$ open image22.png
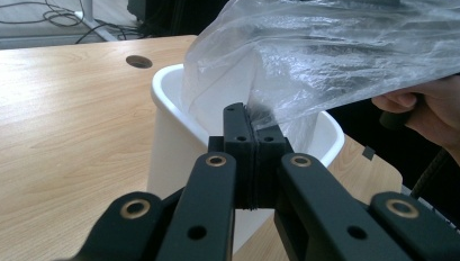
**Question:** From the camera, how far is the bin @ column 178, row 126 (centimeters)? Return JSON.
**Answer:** {"value_cm": 14.0}

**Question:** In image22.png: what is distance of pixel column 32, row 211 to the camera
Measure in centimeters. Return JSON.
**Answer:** {"value_cm": 22.0}

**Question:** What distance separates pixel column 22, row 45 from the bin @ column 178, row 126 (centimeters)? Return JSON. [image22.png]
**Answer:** {"value_cm": 174.8}

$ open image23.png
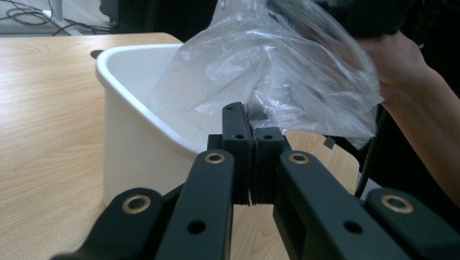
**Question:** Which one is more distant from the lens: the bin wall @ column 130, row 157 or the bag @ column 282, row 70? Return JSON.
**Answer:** {"value": "bin wall"}

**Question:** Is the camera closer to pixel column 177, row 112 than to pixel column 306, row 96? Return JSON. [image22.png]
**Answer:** {"value": false}

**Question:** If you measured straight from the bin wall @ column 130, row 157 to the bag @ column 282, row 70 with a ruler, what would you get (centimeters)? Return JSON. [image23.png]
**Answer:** {"value_cm": 11.6}

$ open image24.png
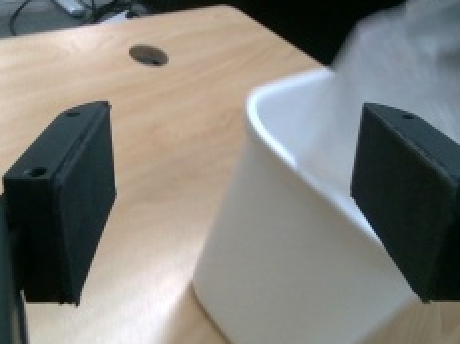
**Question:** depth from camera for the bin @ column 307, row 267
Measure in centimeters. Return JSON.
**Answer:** {"value_cm": 21.0}

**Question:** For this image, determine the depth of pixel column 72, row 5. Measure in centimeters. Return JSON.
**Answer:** {"value_cm": 176.7}

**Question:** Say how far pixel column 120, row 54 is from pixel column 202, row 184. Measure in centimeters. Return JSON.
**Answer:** {"value_cm": 21.7}

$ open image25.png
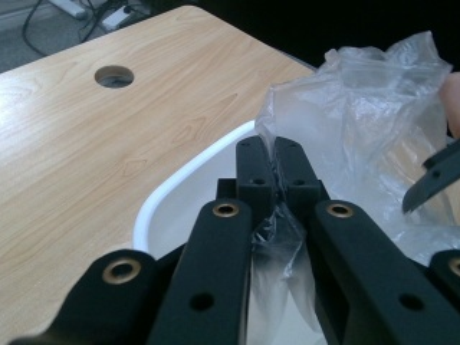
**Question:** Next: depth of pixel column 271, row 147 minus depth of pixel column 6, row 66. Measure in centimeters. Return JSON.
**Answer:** {"value_cm": -117.5}

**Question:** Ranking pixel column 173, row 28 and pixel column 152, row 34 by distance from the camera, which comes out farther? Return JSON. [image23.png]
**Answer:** {"value": "pixel column 173, row 28"}

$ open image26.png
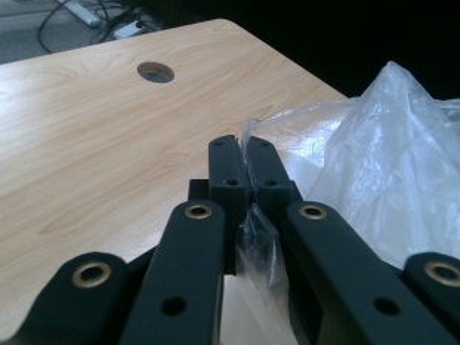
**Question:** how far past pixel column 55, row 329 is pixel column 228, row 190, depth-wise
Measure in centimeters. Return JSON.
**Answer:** {"value_cm": 3.9}

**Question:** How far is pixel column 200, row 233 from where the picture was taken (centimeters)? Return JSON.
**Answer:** {"value_cm": 6.9}

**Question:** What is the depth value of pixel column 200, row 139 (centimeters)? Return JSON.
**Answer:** {"value_cm": 36.0}

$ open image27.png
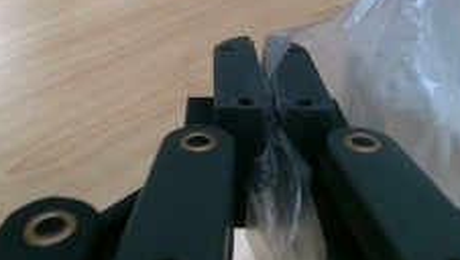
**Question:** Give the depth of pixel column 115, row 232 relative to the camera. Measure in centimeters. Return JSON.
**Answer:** {"value_cm": 6.9}

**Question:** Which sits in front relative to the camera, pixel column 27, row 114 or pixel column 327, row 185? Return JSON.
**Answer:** {"value": "pixel column 327, row 185"}

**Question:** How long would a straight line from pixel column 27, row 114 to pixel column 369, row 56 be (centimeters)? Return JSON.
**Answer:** {"value_cm": 21.6}

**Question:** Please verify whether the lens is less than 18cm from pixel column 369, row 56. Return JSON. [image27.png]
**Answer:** {"value": true}

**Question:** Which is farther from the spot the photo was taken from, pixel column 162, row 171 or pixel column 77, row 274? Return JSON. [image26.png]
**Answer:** {"value": "pixel column 162, row 171"}

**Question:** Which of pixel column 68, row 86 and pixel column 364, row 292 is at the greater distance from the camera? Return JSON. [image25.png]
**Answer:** {"value": "pixel column 68, row 86"}

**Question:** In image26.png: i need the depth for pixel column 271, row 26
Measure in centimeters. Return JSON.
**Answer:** {"value_cm": 123.2}

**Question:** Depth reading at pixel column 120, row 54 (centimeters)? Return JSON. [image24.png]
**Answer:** {"value_cm": 50.4}

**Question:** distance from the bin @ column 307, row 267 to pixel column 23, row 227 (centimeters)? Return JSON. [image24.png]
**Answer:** {"value_cm": 15.9}

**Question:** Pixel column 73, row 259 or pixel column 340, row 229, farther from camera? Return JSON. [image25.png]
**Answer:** {"value": "pixel column 73, row 259"}

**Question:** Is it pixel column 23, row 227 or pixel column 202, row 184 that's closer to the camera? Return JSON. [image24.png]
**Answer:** {"value": "pixel column 23, row 227"}

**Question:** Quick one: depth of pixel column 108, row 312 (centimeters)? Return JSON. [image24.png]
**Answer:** {"value_cm": 27.8}

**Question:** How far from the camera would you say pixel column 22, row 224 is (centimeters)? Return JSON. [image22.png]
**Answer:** {"value_cm": 21.0}

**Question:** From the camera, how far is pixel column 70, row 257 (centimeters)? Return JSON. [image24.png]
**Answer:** {"value_cm": 7.9}

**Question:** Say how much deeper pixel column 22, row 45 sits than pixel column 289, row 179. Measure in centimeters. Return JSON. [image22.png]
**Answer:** {"value_cm": 130.2}

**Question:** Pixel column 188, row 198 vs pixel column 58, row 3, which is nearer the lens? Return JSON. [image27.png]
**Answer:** {"value": "pixel column 188, row 198"}

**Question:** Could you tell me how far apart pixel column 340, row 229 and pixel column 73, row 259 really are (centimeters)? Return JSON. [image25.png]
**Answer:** {"value_cm": 25.9}

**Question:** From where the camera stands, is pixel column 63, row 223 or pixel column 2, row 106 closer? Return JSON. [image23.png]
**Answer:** {"value": "pixel column 63, row 223"}

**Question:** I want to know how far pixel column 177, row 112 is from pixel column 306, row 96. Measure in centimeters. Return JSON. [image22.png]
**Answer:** {"value_cm": 6.9}

